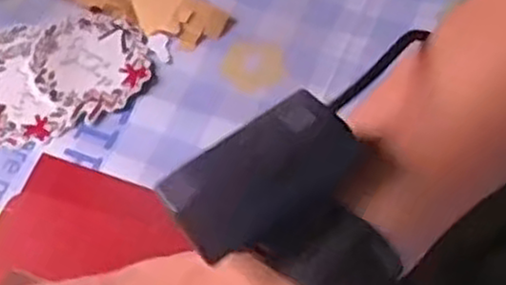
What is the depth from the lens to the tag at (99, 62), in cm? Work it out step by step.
Edges: (34, 86), (148, 45)
Actual size across the line of sight ~ 7.0 cm
Size in pixels = sqrt((148 - 34)**2 + (86 - 45)**2) = 121 px
Focal length ~ 740 px
Depth = focal length * actual size / size in pixels = 740 * 7.0 / 121 = 42.8 cm
